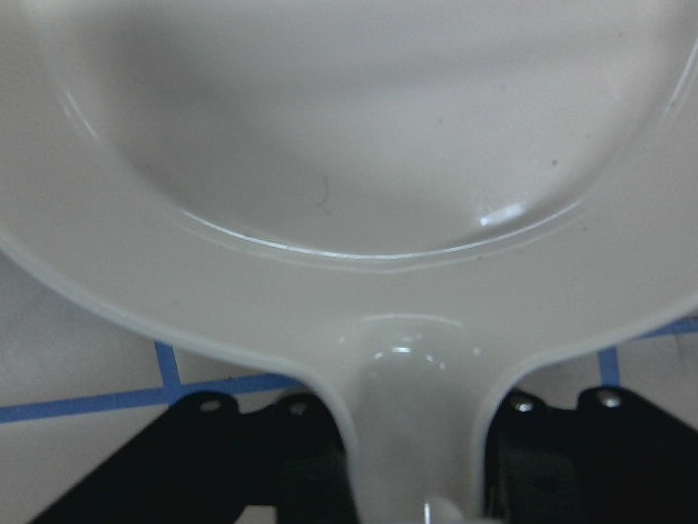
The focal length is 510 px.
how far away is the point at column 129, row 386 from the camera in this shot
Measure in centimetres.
27.2 centimetres, roughly.
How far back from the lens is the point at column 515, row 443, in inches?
3.8 inches, roughly.
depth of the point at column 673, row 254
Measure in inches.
About 5.7 inches.
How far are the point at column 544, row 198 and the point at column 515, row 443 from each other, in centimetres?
About 9.6 centimetres.
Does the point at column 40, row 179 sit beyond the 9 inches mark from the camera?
No
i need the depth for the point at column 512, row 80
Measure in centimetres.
Close to 16.3 centimetres.
